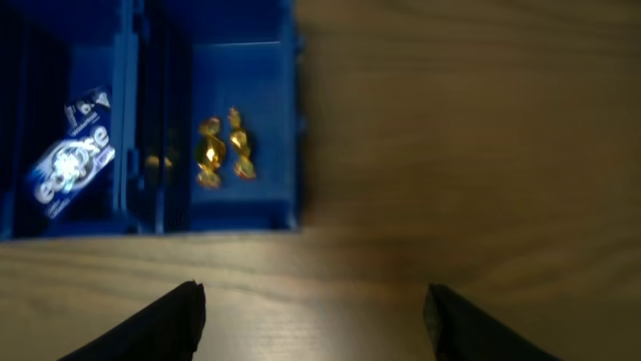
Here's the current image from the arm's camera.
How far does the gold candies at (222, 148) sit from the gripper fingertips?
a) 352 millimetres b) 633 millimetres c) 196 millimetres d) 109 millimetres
c
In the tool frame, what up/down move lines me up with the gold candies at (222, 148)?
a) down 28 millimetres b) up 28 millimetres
a
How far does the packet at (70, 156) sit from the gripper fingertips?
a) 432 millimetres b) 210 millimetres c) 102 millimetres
b
